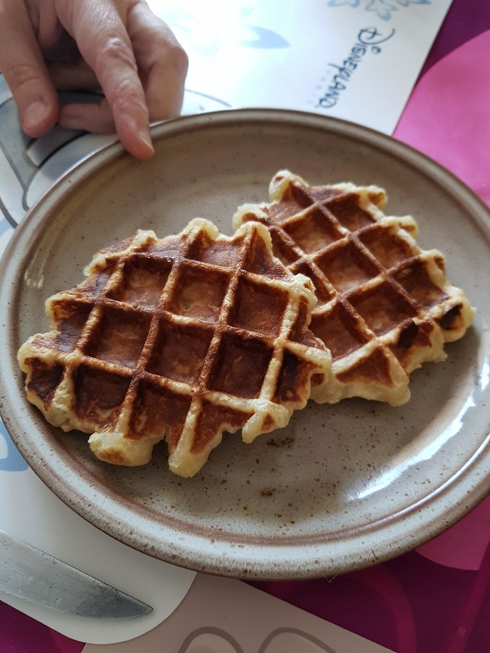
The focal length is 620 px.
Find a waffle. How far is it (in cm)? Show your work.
Pixel: (177, 347)
Edge pixels: (27, 388), (312, 305)
Size in the image = √((312 - 27)² + (388 - 305)²) = 297 px
Physical size ≈ 12.3 cm
Distance from the camera = focal length · physical size / size in the image = 620 · 12.3 / 297 = 25.7 cm
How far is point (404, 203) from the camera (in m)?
0.327
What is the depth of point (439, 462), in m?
0.249
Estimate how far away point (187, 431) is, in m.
0.240
